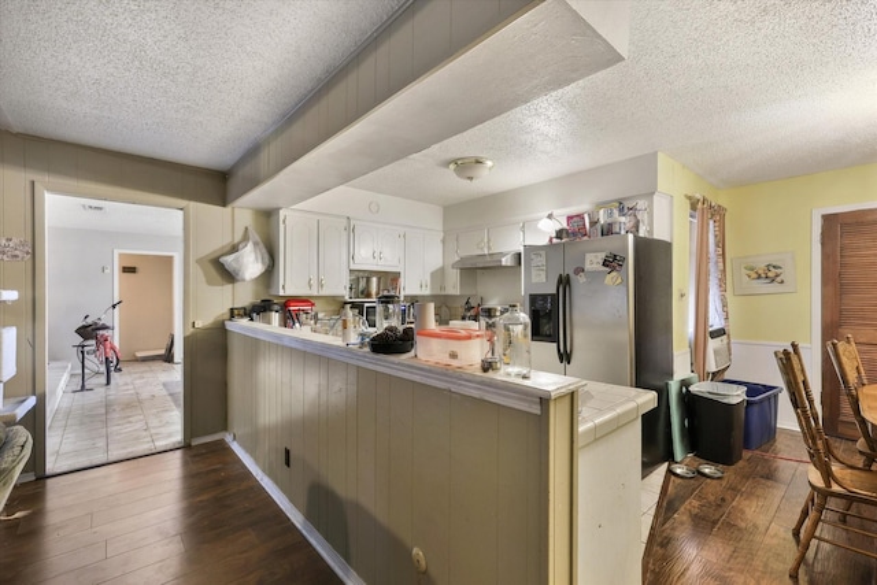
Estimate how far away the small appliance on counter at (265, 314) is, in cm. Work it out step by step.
Opposite edges: (248, 313), (281, 313)
Physical span: about 30.4 cm
Span in pixels = 281 - 248 = 33 px
Focal length: about 390 px
Distance from the camera = focal length * physical span / span in pixels = 390 * 30.4 / 33 = 359.3 cm
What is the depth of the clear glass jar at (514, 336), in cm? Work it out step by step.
Opposite edges: (514, 304), (515, 376)
Physical span: about 24.0 cm
Span in pixels = sqrt((515 - 514)^2 + (376 - 304)^2) = 72 px
Distance from the camera = focal length * physical span / span in pixels = 390 * 24.0 / 72 = 130.0 cm
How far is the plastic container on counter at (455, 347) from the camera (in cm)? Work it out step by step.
Opposite edges: (415, 343), (486, 349)
Physical span: about 24.3 cm
Span in pixels = sqrt((486 - 415)^2 + (349 - 343)^2) = 71 px
Distance from the camera = focal length * physical span / span in pixels = 390 * 24.3 / 71 = 133.5 cm
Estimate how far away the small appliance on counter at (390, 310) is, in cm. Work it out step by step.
Opposite edges: (382, 294), (382, 330)
Physical span: about 19.6 cm
Span in pixels = 330 - 294 = 36 px
Distance from the camera = focal length * physical span / span in pixels = 390 * 19.6 / 36 = 212.3 cm
